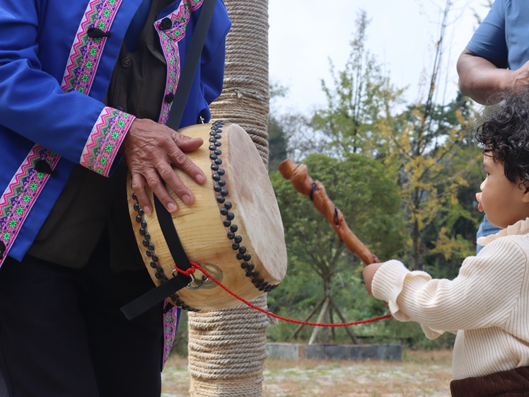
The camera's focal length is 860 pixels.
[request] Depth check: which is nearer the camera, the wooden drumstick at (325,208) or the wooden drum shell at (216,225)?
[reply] For the wooden drumstick at (325,208) versus the wooden drum shell at (216,225), closer to the camera is the wooden drum shell.
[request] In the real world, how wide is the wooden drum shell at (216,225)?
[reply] From the image, the width of the wooden drum shell at (216,225) is estimated at 28.4 centimeters.
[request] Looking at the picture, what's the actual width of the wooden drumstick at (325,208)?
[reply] The wooden drumstick at (325,208) measures 2.8 centimeters across.
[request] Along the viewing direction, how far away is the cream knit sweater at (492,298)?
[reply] The distance between the lens and the cream knit sweater at (492,298) is 135.1 centimeters.
